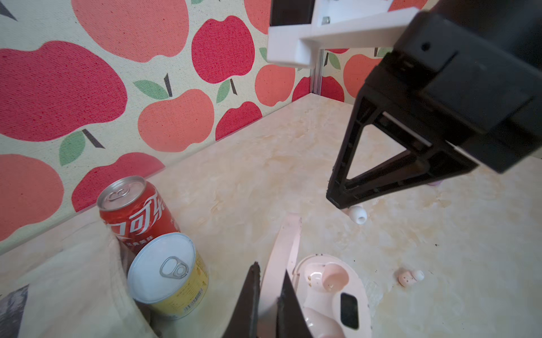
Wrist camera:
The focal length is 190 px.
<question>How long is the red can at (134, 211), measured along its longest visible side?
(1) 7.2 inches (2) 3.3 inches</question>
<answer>2</answer>
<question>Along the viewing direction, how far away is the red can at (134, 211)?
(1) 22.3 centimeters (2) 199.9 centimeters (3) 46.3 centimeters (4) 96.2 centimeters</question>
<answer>1</answer>
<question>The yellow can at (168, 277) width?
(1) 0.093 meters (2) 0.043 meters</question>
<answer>1</answer>
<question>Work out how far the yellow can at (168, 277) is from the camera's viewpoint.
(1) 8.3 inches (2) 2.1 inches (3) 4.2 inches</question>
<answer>1</answer>
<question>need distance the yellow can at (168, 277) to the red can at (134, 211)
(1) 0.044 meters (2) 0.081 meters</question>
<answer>2</answer>
